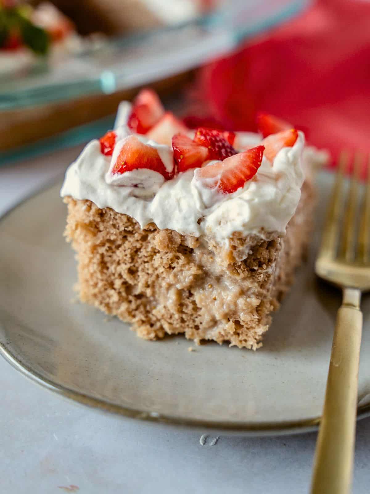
Prompt: what is distance of the red strawberry piece at (x=232, y=170) to the camera
Give it in mm.
Response: 248 mm

Prompt: So how far away from us is the white frosting layer at (x=191, y=193) in this picture in mm?
Response: 249 mm

Prompt: Quick one: depth of the tres leches cake slice at (x=189, y=223) in mm?
Response: 248 mm

Prompt: So how far away from us is the surface at (x=141, y=333) in this picture in mm?
Response: 264 mm

Prompt: the depth at the surface at (x=38, y=259) in mm?
Response: 298 mm

Prompt: Find the real distance, not the image one, between the surface at (x=160, y=328) and the white frosting layer at (x=191, y=193). Give it in mm.
Response: 46 mm

Prompt: The surface at (x=31, y=333) — depth in mm?
Response: 255 mm

